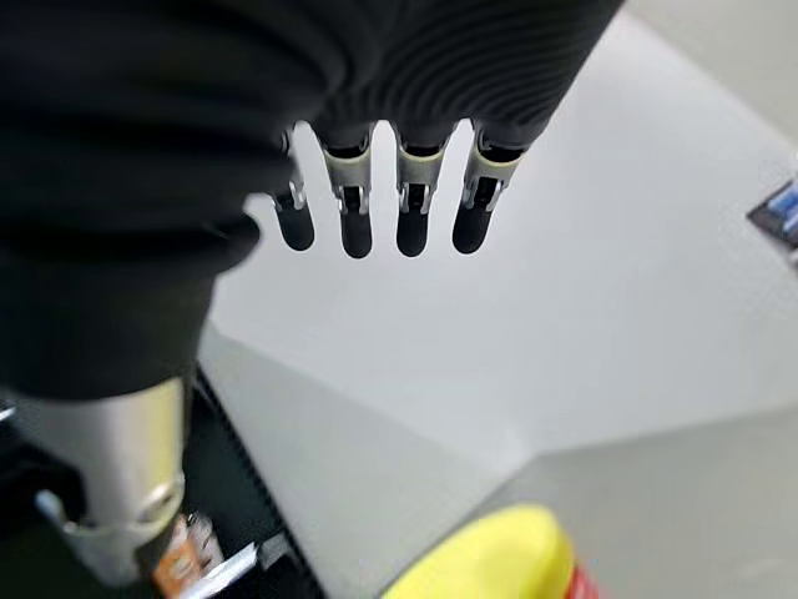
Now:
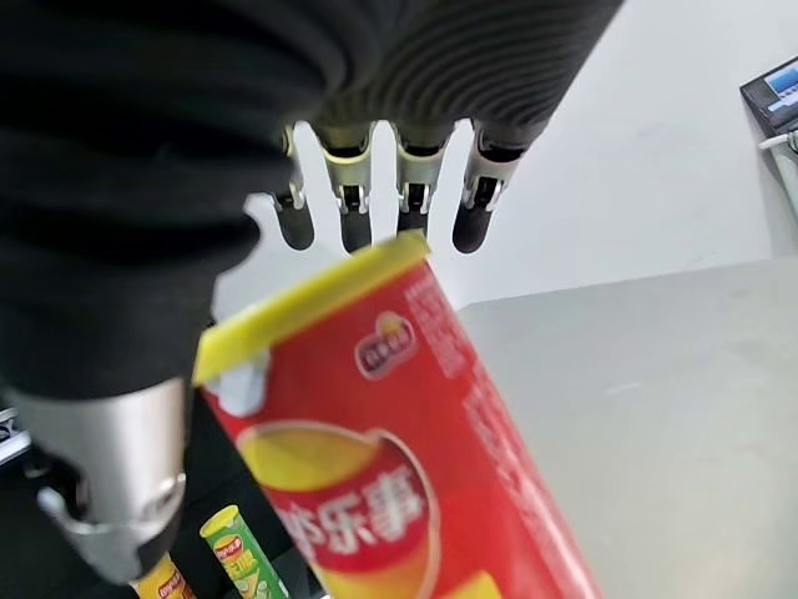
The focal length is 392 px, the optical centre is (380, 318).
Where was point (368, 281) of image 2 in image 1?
moved
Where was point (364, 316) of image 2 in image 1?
moved
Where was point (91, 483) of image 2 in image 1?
on the gripper
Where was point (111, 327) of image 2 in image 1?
on the gripper
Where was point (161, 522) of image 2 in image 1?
on the gripper
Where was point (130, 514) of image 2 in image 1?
on the gripper
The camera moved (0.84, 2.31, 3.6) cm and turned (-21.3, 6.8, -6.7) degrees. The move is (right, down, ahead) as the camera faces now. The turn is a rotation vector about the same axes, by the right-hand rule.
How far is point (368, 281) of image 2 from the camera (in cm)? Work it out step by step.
Match in image 1: it moved, so can't triangulate
Depth ≈ 7.8 cm
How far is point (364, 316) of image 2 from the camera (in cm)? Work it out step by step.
Match in image 1: it moved, so can't triangulate
Depth ≈ 7.8 cm
